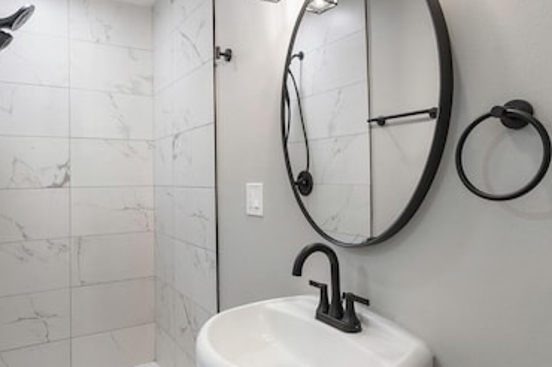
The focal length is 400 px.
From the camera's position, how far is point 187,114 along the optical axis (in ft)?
7.15

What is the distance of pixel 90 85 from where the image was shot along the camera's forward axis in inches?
95.4

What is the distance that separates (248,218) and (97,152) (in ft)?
4.31

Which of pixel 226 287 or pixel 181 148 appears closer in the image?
pixel 226 287

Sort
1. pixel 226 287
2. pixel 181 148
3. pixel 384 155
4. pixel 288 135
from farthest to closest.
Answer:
pixel 181 148 > pixel 226 287 > pixel 288 135 > pixel 384 155

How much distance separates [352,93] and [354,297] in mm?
579

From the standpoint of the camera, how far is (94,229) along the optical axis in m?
2.45

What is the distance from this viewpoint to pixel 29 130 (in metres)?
2.24

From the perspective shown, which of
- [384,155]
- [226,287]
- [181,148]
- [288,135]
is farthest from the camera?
[181,148]

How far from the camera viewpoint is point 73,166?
93.5 inches

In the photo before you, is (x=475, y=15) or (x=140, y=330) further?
(x=140, y=330)

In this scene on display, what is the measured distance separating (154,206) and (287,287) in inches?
58.3

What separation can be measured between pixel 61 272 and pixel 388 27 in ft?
7.37

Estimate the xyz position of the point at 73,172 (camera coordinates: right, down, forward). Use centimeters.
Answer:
(-124, -7, 238)

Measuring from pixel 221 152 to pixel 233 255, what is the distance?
1.57ft

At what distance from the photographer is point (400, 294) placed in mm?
1052

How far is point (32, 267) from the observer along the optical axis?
7.41 feet

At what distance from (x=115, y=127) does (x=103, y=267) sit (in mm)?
894

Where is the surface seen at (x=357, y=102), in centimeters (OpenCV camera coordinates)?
(23, -23, 115)

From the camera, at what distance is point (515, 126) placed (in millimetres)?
795

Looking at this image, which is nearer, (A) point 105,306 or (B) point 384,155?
(B) point 384,155

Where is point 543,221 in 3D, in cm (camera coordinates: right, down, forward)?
(49, 7, 77)

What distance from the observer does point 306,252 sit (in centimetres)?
115
